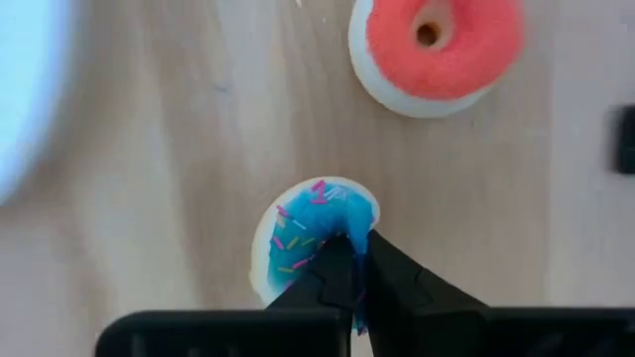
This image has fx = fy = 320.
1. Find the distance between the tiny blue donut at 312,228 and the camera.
The tiny blue donut at 312,228 sits about 9.8 centimeters away.
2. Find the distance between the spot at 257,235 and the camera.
The spot at 257,235 sits about 12.0 centimeters away.
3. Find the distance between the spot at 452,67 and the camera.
The spot at 452,67 sits about 9.3 centimeters away.
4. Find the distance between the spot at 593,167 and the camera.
The spot at 593,167 sits about 12.2 centimeters away.
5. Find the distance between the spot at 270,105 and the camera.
The spot at 270,105 sits about 11.4 centimeters away.
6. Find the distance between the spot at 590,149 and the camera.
The spot at 590,149 sits about 12.1 centimeters away.
